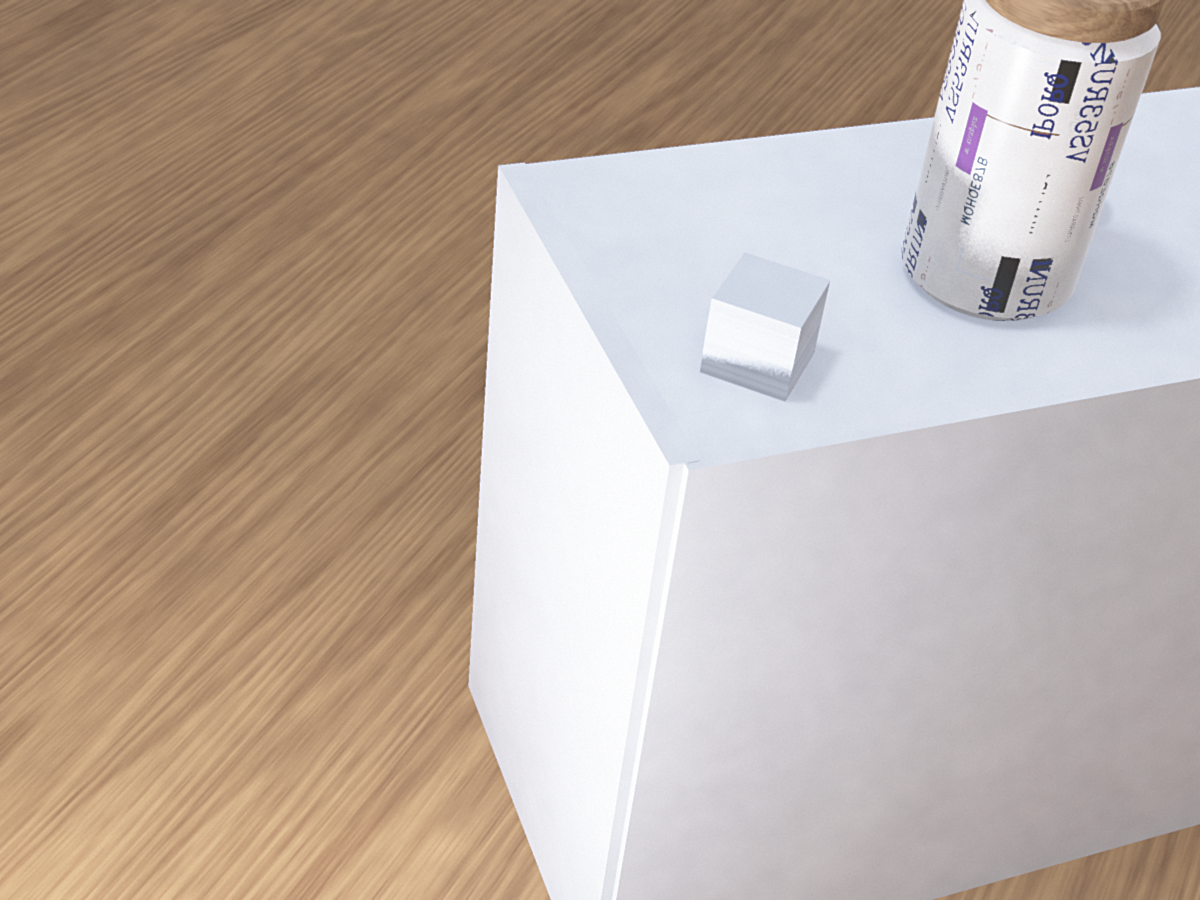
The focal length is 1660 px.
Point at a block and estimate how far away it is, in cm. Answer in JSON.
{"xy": [764, 326], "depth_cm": 59.7}
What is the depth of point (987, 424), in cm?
62.0
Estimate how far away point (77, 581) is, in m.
0.975
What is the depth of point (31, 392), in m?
1.097
